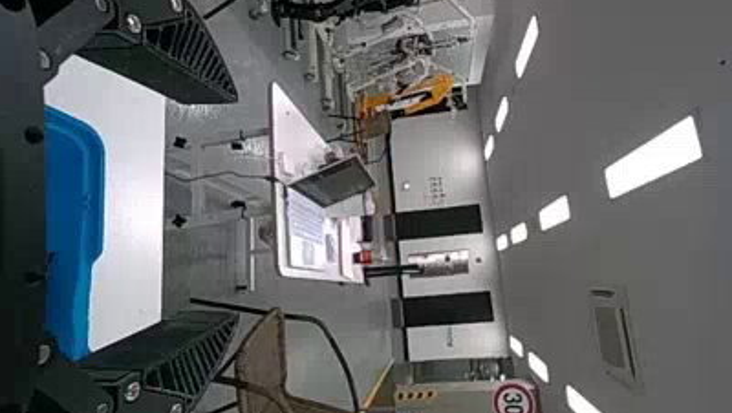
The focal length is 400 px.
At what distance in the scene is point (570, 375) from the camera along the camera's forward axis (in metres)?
5.093

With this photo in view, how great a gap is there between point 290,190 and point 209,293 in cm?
106.8

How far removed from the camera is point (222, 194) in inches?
88.96

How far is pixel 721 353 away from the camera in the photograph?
89.87 inches

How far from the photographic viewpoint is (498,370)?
8.812m

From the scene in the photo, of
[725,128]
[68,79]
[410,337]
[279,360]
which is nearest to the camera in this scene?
[68,79]

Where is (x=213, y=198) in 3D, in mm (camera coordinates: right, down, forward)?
(-816, -45, 2153)

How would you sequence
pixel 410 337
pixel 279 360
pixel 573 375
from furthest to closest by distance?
pixel 410 337
pixel 573 375
pixel 279 360

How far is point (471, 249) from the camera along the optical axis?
874.0 cm

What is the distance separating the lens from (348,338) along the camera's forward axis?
4960 mm

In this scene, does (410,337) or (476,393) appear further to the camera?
(410,337)

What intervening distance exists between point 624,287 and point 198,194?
11.681 feet

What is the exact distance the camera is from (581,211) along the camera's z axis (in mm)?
4205

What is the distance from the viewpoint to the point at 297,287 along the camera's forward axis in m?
3.348

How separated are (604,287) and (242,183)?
3.501m

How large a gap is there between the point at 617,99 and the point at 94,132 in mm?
3764

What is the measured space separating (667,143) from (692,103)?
0.273 m

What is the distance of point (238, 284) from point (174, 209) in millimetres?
668

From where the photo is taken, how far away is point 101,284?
1.479 ft

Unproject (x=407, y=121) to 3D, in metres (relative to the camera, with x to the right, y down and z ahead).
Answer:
(0.855, -1.759, 8.175)

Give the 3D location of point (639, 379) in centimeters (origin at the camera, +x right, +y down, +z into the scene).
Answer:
(232.5, 147.1, 327.4)

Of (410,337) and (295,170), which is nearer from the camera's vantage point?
(295,170)

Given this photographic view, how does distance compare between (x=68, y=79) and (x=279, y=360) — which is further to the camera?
(x=279, y=360)
